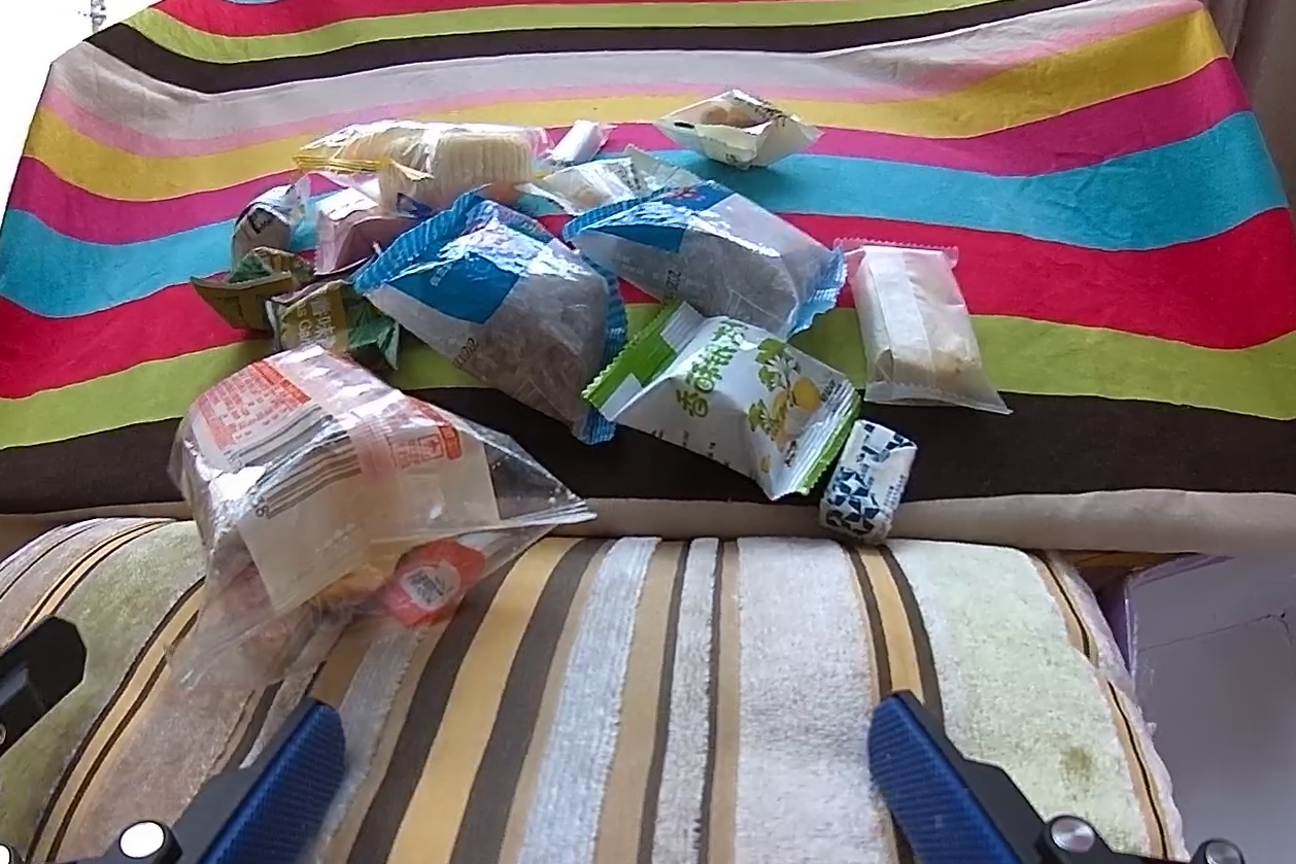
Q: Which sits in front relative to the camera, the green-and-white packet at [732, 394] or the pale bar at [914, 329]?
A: The green-and-white packet
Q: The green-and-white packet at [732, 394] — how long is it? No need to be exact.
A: About 67 mm
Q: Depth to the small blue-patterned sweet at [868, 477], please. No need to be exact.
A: About 168 mm
